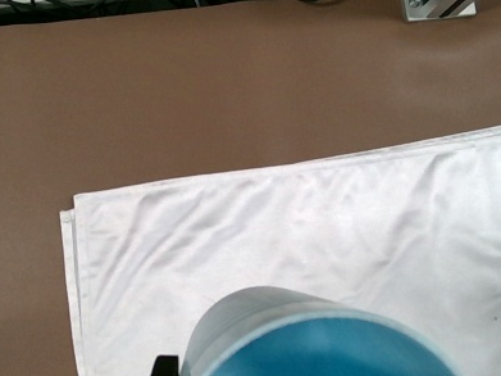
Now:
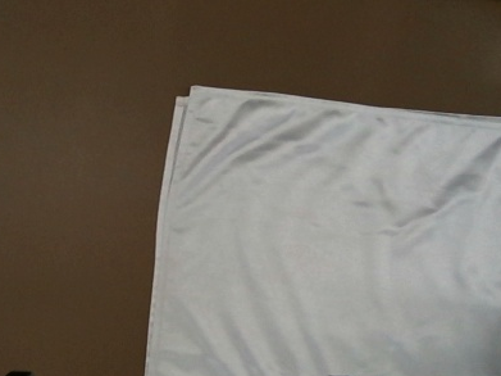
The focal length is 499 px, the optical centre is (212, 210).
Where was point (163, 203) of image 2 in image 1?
[78, 344]
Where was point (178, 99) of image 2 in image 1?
[62, 214]
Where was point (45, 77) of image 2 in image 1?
out of view
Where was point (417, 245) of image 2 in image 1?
[380, 305]
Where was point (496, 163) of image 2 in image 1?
[435, 191]
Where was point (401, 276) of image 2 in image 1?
hidden
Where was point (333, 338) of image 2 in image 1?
out of view
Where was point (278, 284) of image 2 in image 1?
out of view
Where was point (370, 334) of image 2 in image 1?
out of view
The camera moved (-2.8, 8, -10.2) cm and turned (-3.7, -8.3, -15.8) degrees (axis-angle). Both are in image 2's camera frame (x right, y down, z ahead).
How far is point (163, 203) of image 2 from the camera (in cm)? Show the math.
In image 1: (78, 344)
Lens distortion: small
With the camera's turn undone = (78, 344) rotated by (3.7, 8.3, 15.8) degrees = (128, 277)
Disparity in y = 277 - 203 = 74 px
Pixels from centre = 277 - 210 = 67 px
Depth = (focal length · move down - pixels from centre · move ahead) / disparity = (499 · 8 - 67 · (-10.2)) / 74 = (3992 - (-683.4)) / 74 = 4675.4 / 74 = 63.2 cm
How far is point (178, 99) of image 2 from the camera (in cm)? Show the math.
In image 1: (62, 214)
Lens distortion: small
With the camera's turn undone = (62, 214) rotated by (3.7, 8.3, 15.8) degrees = (146, 152)
Disparity in y = 152 - 99 = 53 px
Pixels from centre = 152 - 210 = -58 px
Depth = (focal length · move down - pixels from centre · move ahead) / disparity = (499 · 8 - (-58) · (-10.2)) / 53 = (3992 - 591.6) / 53 = 3400.4 / 53 = 64.2 cm
